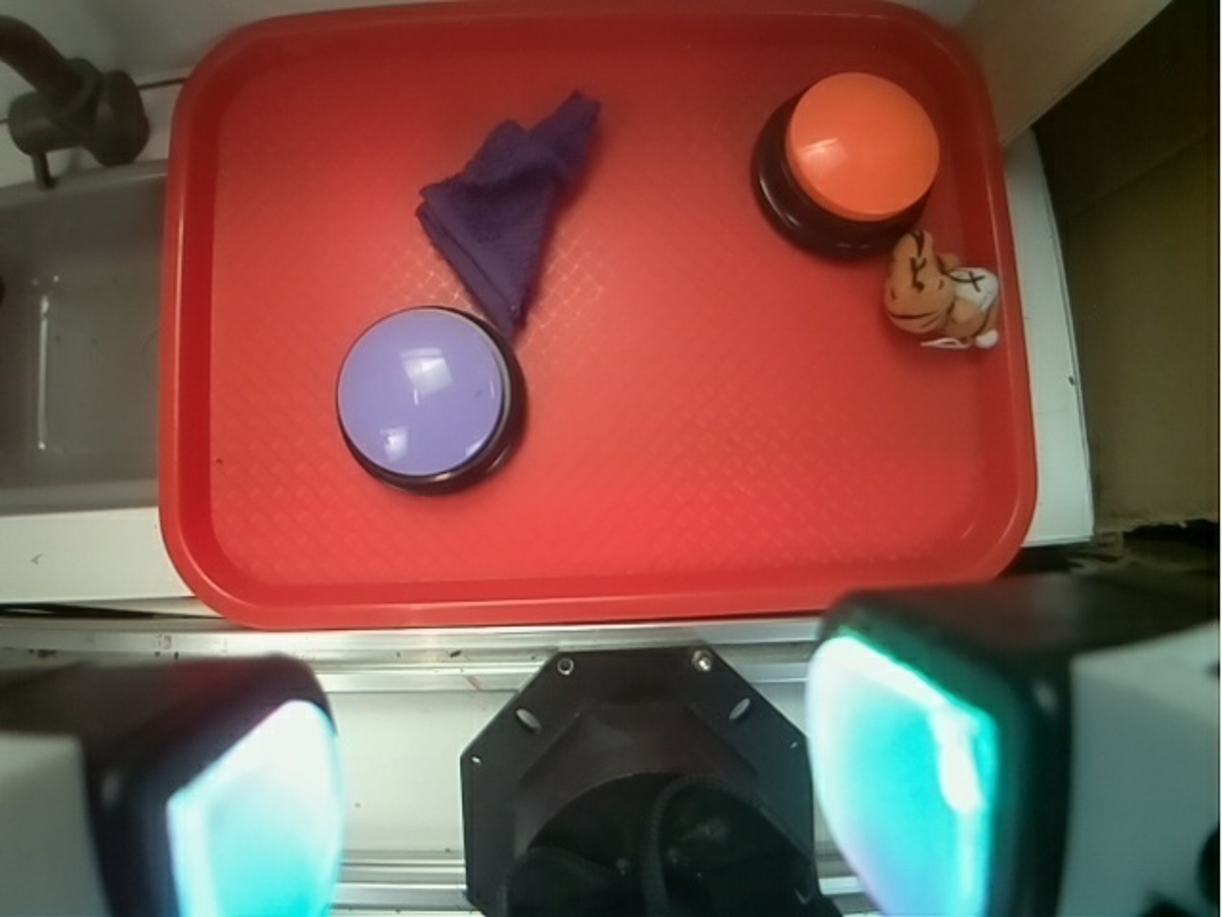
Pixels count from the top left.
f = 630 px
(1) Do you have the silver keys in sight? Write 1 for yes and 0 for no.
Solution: 0
(2) Give a pixel on the small dark purple-blue terry rag, and its distance along the optical axis in m.
Solution: (506, 201), 0.286 m
(3) Point to the purple button.
Solution: (424, 396)
